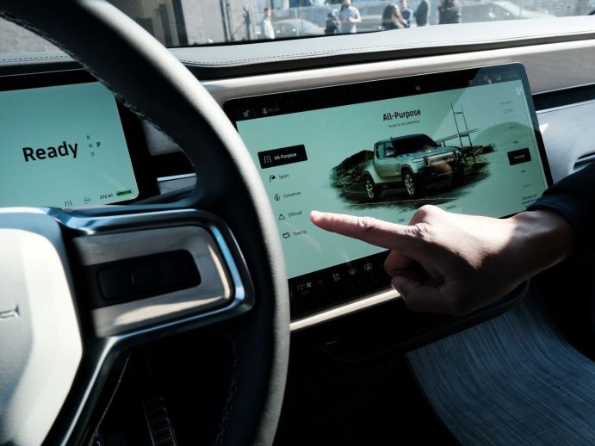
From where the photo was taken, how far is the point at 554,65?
1.24m

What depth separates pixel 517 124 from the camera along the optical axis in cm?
110

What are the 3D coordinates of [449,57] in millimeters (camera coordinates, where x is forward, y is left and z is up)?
(1068, -286, 311)

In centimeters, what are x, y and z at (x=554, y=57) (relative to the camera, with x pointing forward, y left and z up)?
(123, -56, 36)

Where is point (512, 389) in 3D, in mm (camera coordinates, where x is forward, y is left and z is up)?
(1312, -503, -389)

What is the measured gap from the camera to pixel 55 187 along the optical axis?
86 centimetres

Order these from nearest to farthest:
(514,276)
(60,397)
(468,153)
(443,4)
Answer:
(60,397)
(514,276)
(468,153)
(443,4)

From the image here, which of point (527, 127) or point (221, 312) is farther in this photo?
point (527, 127)

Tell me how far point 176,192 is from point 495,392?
1004mm

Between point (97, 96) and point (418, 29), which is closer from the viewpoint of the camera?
point (97, 96)

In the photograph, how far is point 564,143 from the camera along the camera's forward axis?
4.08ft

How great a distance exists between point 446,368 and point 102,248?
107 centimetres

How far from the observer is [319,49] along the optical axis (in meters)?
0.98

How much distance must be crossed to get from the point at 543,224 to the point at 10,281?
0.67 meters

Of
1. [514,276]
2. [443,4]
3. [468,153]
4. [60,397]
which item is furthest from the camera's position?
[443,4]

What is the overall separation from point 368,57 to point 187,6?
4.48 ft

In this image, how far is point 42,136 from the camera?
0.85 metres

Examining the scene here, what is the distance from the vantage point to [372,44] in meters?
1.03

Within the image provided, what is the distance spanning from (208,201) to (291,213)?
14.4 inches

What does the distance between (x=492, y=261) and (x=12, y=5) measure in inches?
24.2

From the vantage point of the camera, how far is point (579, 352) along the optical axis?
4.62ft

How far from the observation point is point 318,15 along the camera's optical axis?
1.85 m
